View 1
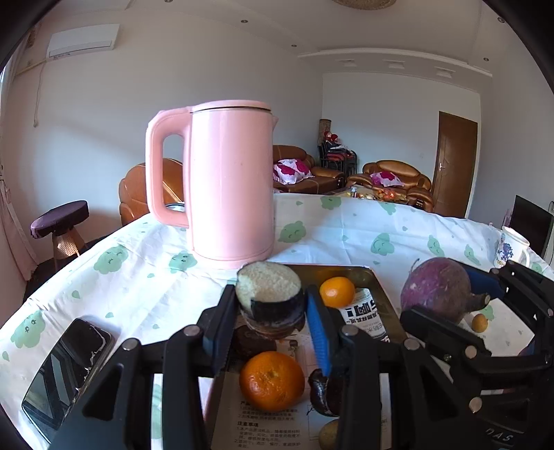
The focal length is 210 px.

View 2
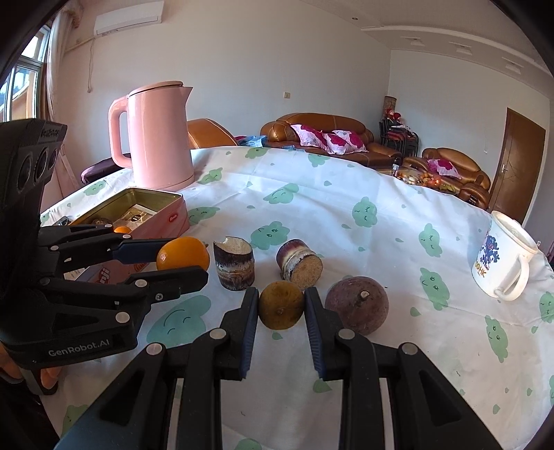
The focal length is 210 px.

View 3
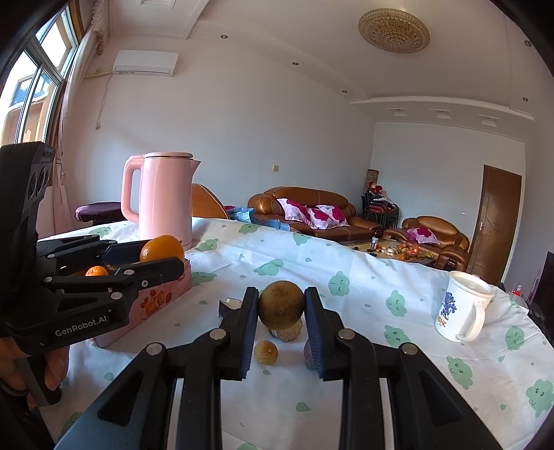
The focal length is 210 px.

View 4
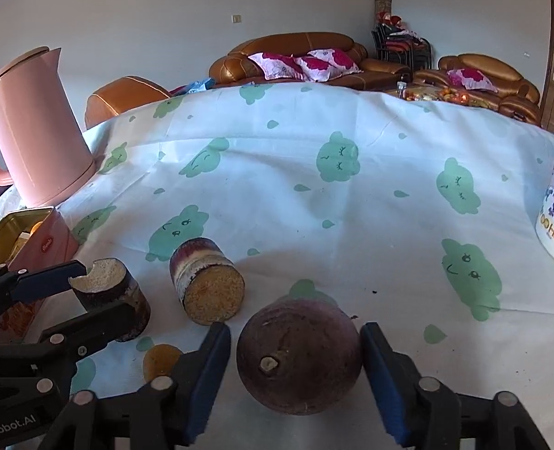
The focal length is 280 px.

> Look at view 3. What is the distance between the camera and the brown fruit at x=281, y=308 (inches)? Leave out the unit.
4.1
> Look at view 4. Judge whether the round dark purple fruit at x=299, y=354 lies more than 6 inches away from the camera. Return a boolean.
False
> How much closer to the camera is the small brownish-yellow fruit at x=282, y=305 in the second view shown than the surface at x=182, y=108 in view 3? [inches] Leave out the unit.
74.8
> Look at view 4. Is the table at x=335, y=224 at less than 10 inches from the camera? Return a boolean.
True
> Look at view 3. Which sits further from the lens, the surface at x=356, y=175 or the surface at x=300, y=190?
surface at x=356, y=175
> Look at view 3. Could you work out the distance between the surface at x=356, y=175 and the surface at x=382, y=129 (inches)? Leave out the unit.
54.4
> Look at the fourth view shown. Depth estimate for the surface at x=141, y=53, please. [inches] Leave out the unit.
74.4
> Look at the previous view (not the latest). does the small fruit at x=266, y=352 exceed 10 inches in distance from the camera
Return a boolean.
False
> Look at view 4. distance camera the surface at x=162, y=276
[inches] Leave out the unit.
7.2
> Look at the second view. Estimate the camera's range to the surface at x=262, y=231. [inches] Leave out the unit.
11.0
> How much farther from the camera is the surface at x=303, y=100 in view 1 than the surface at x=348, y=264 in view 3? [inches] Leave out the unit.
120.6
